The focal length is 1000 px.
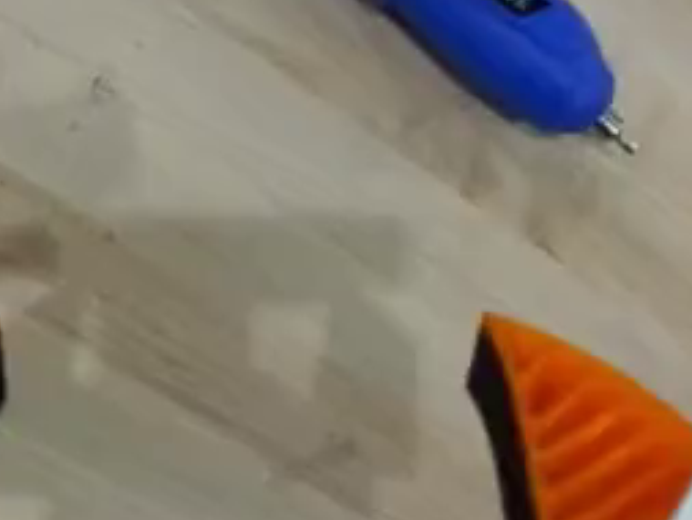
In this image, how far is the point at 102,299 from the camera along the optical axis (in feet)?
1.27

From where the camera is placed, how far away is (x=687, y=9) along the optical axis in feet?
1.52

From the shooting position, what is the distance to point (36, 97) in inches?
14.88

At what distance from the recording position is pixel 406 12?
1.304ft

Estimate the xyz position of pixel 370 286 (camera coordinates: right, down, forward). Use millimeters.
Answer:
(9, 11, 423)

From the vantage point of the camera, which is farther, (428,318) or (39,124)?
(428,318)

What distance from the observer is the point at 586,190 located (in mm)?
452

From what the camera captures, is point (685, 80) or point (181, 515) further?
point (685, 80)

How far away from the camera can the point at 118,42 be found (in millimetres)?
387

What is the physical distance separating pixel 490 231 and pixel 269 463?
0.447ft

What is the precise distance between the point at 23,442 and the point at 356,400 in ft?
0.45

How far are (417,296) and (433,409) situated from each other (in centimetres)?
4.9

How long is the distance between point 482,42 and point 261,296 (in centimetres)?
13.0

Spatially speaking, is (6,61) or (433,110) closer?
(6,61)

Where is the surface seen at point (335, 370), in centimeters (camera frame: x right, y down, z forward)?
(-0.5, 4.6, 41.9)

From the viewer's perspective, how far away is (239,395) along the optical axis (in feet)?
1.33

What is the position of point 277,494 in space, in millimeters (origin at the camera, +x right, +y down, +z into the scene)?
(-29, 97, 412)

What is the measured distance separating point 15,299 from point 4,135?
0.06m

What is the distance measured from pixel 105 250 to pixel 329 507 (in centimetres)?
14.3

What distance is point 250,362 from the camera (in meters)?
0.41

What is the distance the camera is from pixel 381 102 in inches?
16.61
